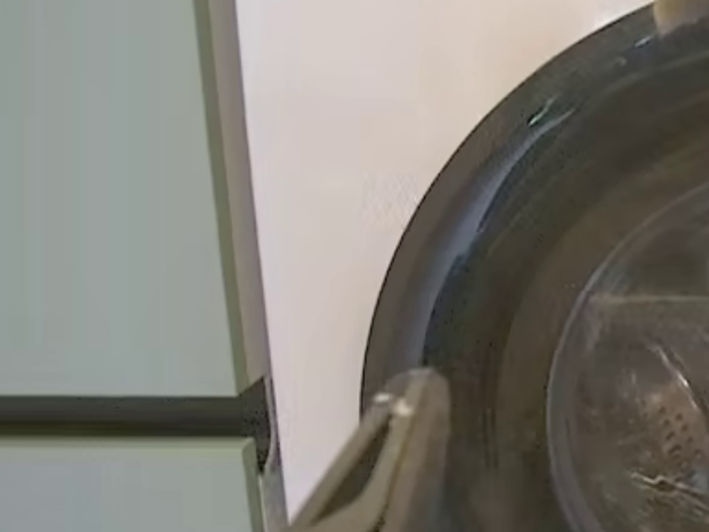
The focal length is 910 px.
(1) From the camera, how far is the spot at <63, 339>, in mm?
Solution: 561 millimeters
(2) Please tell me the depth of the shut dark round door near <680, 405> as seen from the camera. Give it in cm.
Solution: 48.2 centimeters
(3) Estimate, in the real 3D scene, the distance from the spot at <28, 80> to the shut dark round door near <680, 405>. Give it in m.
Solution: 0.381 meters
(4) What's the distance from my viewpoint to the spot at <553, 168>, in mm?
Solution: 435 millimeters
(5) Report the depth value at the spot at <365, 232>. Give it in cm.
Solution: 49.0 centimeters
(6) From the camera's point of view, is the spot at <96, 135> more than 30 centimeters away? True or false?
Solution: true
